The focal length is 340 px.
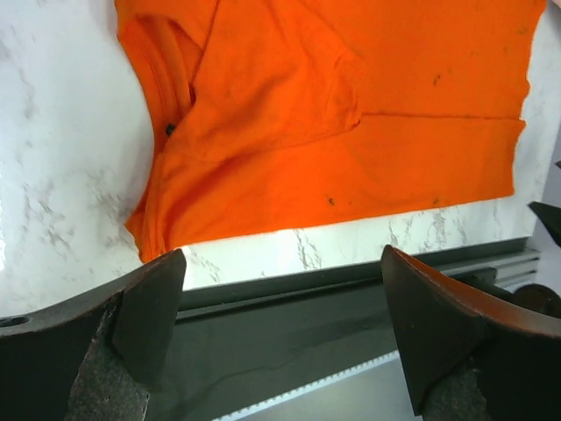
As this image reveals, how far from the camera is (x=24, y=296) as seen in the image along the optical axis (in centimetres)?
24.0

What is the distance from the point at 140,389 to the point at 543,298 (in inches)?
21.30

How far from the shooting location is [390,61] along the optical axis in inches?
14.70

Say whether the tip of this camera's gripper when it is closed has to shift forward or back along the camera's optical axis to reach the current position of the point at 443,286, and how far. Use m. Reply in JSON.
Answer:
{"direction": "back", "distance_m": 0.052}

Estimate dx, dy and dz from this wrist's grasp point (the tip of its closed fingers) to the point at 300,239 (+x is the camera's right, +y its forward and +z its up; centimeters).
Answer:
(1.7, 21.7, -1.1)

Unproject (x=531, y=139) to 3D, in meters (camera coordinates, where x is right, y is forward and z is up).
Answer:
(0.438, 0.604, 0.129)

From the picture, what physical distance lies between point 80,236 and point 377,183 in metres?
0.306

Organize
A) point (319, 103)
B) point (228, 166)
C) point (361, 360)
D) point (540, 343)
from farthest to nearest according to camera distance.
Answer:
1. point (361, 360)
2. point (319, 103)
3. point (228, 166)
4. point (540, 343)

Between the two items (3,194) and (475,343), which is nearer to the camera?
(475,343)

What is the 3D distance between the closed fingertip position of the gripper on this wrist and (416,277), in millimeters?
59

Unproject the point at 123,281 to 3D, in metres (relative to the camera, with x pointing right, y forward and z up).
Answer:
(-0.049, 0.103, -0.021)

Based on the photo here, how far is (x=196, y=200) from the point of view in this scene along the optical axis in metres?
0.271

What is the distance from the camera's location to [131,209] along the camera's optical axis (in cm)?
26.6

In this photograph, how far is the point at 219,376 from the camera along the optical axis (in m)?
0.344

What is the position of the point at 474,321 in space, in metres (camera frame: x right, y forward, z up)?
(0.042, 0.076, -0.024)

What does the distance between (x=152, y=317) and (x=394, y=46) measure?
1.231ft

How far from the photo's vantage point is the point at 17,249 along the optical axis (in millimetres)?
231

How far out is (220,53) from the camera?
0.866 ft

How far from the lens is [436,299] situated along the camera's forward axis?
9.5cm

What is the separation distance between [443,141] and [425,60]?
11.0 centimetres

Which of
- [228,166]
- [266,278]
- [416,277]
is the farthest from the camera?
[266,278]

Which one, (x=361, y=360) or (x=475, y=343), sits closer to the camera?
(x=475, y=343)

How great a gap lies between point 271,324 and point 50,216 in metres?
0.230

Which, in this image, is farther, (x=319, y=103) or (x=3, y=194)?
(x=319, y=103)

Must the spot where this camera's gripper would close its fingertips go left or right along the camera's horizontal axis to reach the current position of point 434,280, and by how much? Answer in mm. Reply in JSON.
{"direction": "right", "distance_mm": 46}

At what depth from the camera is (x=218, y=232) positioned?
30.5cm

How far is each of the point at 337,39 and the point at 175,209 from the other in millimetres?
218
